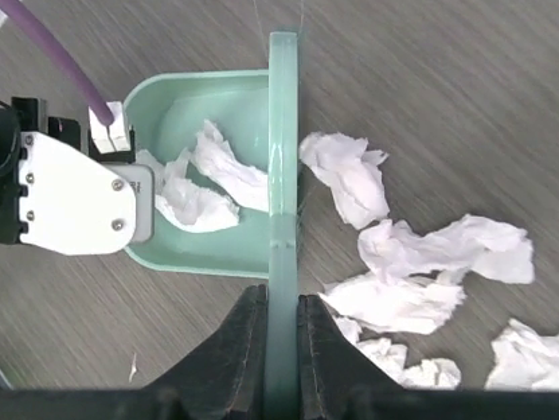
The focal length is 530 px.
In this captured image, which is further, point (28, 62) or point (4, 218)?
point (28, 62)

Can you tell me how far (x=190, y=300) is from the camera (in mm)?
408

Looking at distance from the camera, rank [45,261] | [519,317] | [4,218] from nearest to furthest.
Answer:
[4,218] < [519,317] < [45,261]

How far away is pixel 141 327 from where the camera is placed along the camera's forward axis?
1.367 ft

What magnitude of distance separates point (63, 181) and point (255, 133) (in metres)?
0.177

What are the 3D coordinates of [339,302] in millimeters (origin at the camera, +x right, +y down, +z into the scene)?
(42, 65, 367)

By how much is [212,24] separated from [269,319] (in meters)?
0.359

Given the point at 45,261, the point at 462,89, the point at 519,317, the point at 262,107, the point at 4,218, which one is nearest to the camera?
the point at 4,218

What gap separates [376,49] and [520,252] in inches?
6.93

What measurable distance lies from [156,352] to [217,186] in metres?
0.139

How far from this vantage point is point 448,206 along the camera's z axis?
36.2cm

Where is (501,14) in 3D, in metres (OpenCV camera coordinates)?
(0.154, -0.135, 0.366)

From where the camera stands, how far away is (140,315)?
16.47 inches

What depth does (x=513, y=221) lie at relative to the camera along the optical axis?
1.144 ft

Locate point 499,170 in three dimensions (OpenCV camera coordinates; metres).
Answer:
(0.149, -0.027, 0.355)

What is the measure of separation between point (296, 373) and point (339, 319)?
0.870 feet

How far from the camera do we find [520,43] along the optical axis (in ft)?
1.183

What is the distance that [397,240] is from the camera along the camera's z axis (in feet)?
1.141

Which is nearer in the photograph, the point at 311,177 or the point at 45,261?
the point at 311,177

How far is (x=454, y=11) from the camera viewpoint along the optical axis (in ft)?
1.232

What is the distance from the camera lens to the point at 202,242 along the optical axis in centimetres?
40.8

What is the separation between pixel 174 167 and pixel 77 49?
14.8 cm

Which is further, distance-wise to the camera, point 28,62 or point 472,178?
point 28,62
